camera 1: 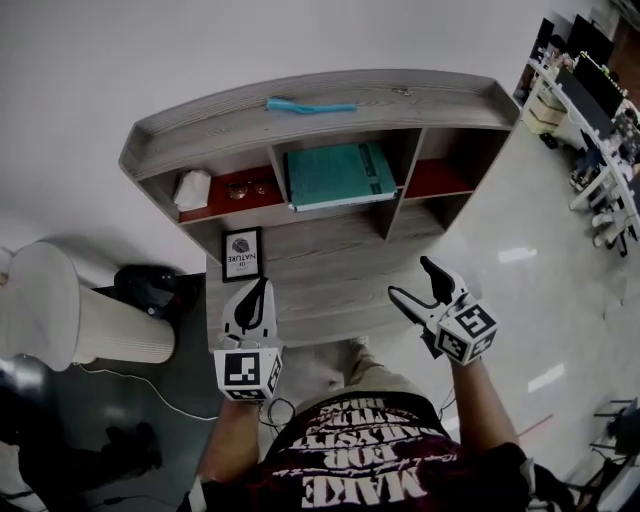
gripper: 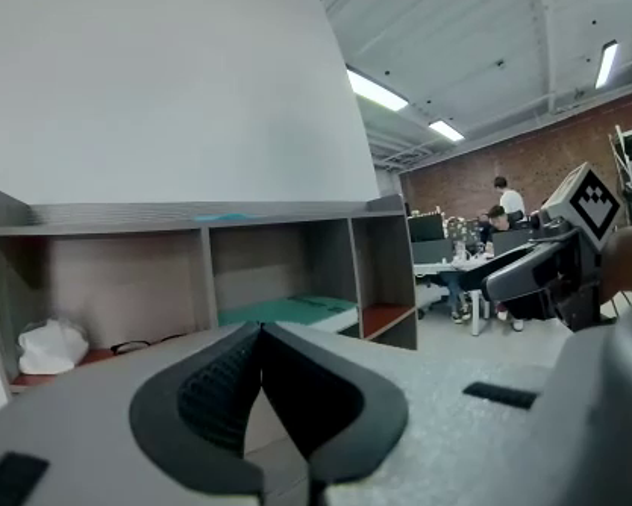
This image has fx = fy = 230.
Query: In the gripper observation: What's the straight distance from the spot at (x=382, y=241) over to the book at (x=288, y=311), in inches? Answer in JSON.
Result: {"estimate_in": 16.1}
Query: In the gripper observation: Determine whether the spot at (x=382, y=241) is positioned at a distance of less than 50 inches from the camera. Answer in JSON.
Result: {"estimate": true}
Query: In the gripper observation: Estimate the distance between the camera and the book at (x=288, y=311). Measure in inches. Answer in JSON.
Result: {"estimate_in": 17.5}
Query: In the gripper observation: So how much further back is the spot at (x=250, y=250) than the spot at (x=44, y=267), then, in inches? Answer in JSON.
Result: {"estimate_in": 10.7}
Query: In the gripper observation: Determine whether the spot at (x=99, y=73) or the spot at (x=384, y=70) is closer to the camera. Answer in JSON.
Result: {"estimate": "spot at (x=99, y=73)"}
